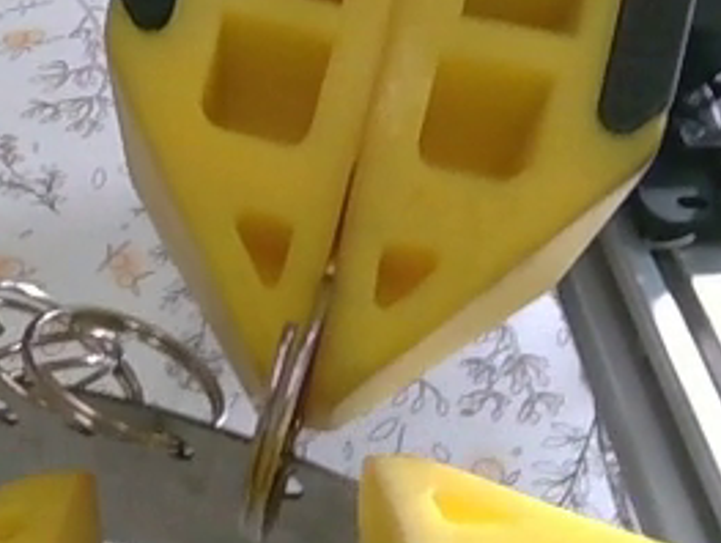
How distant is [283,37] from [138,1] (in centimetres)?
1.4

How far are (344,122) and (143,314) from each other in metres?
0.261

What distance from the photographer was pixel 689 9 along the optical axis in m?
0.096

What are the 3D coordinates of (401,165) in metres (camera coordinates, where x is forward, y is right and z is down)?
(0.095, 0.003, -0.009)

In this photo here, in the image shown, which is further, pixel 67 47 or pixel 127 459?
pixel 67 47

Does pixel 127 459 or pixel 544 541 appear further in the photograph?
pixel 127 459

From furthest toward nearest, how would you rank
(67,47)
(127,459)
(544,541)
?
(67,47) > (127,459) > (544,541)

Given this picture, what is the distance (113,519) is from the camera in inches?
4.58

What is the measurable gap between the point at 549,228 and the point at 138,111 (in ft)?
0.123

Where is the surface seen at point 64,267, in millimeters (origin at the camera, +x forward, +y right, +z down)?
(355, -100, -1)

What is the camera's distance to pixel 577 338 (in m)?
0.360

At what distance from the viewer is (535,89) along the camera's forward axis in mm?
96

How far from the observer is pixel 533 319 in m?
0.358

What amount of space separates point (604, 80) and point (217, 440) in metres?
0.050

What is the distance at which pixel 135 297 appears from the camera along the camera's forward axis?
1.144ft

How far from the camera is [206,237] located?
9.4cm

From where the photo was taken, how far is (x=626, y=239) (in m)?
0.388

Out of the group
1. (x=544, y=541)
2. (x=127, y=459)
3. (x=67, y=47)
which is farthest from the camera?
(x=67, y=47)

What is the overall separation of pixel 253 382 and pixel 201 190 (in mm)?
18

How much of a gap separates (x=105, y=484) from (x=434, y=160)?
0.049 meters

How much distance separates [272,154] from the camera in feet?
0.309

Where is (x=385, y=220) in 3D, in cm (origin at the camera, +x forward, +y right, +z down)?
(9.5, 0.2, -0.5)

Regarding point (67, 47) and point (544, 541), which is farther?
point (67, 47)
